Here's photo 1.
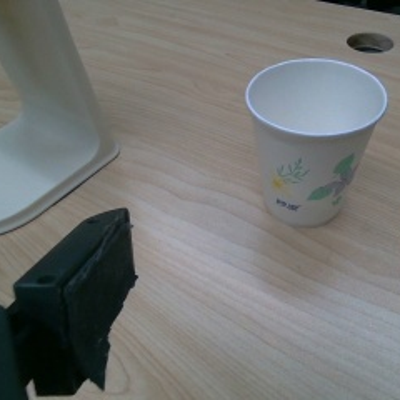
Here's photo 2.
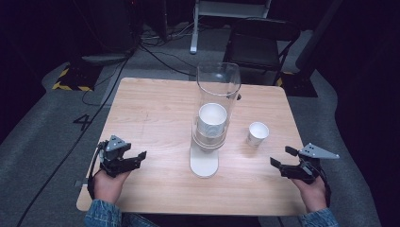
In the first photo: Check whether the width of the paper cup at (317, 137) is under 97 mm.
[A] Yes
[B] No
A

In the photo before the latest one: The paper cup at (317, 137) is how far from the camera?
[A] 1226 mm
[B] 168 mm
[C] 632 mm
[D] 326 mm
B

